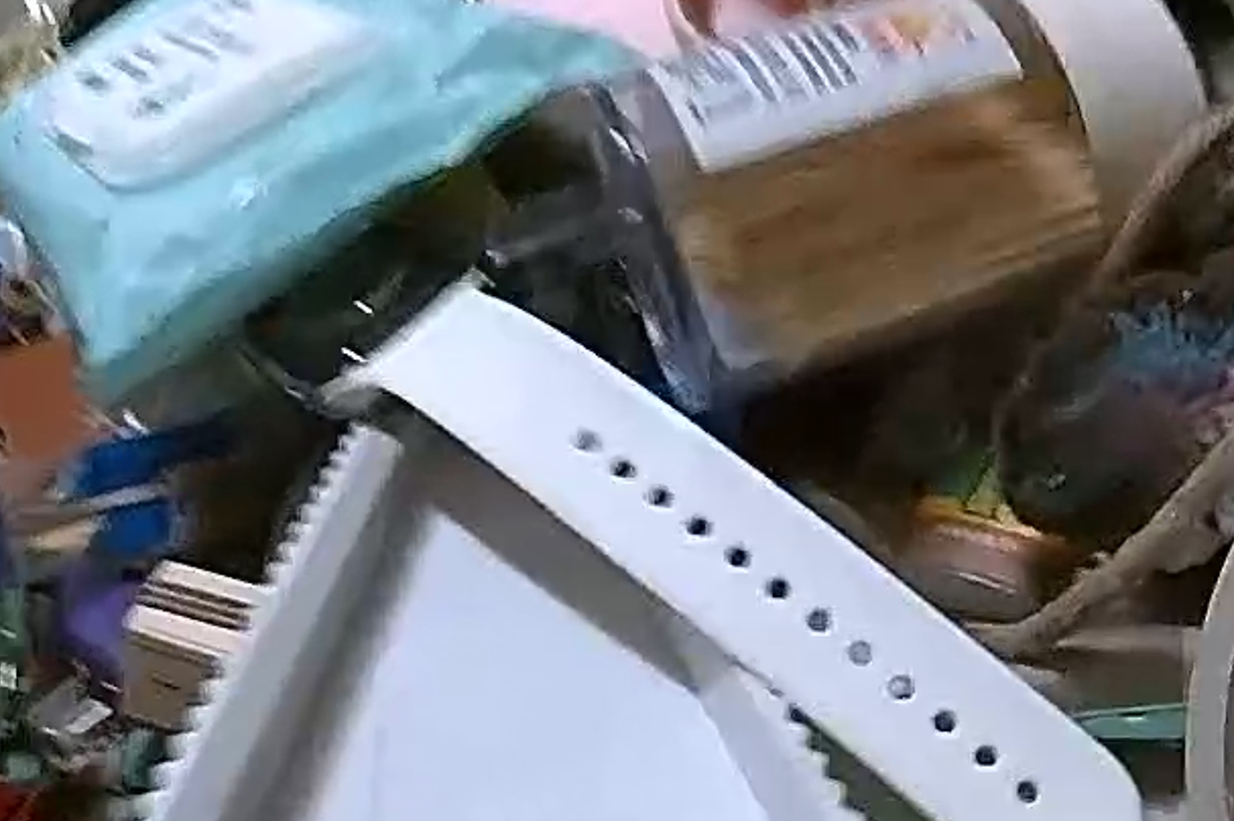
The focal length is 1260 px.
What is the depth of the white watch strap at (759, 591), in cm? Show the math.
True size ≈ 2.0 cm
Edges: (720, 646), (815, 516)
Size in pixels = sqrt((815 - 720)^2 + (646 - 516)^2) = 161 px
Distance = focal length * true size / size in pixels = 1260 * 2.0 / 161 = 15.7 cm
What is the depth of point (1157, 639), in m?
0.144
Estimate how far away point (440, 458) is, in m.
0.189
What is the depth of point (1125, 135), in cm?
14.3
